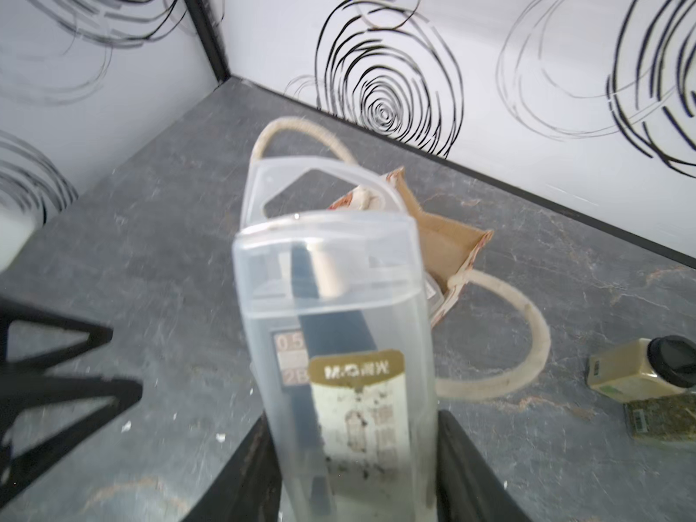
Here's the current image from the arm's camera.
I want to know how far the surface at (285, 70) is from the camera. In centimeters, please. 64.3 centimetres
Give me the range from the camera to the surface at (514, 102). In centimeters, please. 43.8 centimetres
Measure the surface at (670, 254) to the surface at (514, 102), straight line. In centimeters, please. 32.8 centimetres
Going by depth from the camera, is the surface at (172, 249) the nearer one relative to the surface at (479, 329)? No
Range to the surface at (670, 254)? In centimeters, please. 43.9 centimetres
